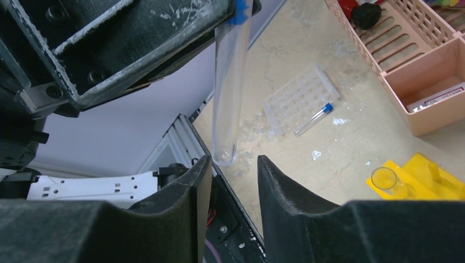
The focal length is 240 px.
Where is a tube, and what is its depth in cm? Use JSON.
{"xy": [230, 82], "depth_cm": 9.7}
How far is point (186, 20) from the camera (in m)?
0.084
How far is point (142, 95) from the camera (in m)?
0.631
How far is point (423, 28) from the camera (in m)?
0.338
